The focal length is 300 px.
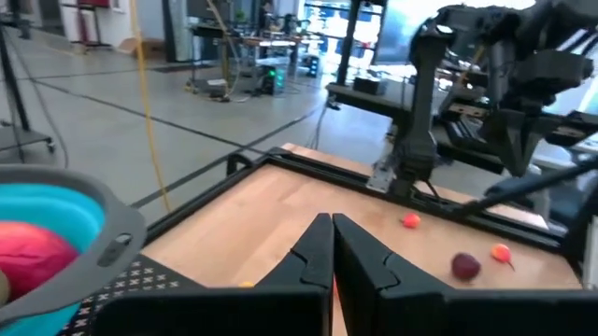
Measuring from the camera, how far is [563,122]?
0.379 m

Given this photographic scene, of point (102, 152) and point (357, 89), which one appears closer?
point (357, 89)

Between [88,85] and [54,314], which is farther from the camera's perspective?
[88,85]

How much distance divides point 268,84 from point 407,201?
4.738 meters

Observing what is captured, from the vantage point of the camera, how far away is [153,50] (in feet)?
19.659

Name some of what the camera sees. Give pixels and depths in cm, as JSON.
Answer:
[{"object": "red fruit", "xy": [32, 255], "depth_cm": 22.0}]

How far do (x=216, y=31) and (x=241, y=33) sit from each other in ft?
1.720

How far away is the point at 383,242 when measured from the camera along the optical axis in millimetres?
602

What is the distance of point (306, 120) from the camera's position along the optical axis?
13.628 feet

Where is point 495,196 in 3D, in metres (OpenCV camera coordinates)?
(0.425, 0.056, 0.656)

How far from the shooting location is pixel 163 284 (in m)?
0.276

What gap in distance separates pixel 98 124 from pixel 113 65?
282.4cm

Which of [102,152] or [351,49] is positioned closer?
[351,49]

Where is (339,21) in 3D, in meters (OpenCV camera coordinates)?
(0.670, -2.620, 5.287)

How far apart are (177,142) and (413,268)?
318.7 centimetres

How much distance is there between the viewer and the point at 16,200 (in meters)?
0.268

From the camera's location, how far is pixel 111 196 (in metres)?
0.251

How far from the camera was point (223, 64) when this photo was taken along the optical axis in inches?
186.88
